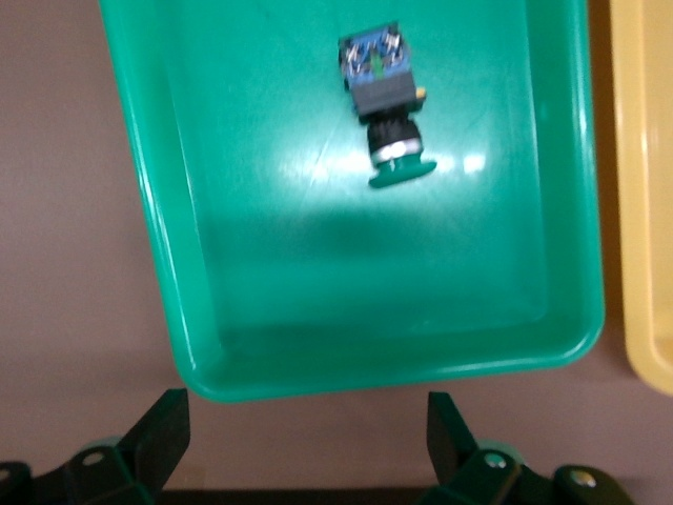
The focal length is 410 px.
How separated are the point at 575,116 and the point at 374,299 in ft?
0.495

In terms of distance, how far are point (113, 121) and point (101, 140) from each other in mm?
14

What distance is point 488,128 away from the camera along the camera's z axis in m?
0.238

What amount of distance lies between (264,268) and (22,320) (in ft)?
0.577

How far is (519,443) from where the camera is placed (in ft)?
0.870

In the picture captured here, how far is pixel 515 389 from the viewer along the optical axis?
260mm

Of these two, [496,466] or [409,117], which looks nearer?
[496,466]

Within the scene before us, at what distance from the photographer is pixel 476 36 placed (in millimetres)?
232

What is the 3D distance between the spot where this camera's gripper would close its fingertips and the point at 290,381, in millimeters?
86

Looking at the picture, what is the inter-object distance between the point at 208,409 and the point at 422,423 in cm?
14.5

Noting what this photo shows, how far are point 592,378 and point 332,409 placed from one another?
167 millimetres

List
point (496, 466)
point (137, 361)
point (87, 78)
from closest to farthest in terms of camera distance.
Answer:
1. point (496, 466)
2. point (87, 78)
3. point (137, 361)

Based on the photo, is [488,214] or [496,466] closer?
[496,466]

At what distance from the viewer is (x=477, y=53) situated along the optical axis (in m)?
0.233

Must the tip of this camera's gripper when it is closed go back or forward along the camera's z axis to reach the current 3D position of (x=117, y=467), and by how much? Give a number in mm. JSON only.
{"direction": "back", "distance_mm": 60}

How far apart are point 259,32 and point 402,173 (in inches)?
4.74

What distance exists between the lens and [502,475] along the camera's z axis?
0.324 ft

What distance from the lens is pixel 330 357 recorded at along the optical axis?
0.837 ft

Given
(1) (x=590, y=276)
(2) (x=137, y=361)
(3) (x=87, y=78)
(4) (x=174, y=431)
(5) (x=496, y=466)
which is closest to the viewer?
(5) (x=496, y=466)

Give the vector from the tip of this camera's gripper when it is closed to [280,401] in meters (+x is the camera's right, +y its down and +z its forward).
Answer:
(-0.029, 0.039, 0.109)

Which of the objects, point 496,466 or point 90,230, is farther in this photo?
point 90,230

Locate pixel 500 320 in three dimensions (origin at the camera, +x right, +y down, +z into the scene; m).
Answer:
(0.100, 0.041, 0.252)

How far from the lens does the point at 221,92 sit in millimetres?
246

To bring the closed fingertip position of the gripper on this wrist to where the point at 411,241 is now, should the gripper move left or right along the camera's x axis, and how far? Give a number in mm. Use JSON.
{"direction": "right", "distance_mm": 55}

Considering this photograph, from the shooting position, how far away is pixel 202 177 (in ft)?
0.836

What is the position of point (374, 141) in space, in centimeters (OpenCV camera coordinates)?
(1.9, -6.1, 22.1)

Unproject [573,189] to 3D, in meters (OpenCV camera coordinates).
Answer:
(0.129, -0.035, 0.223)
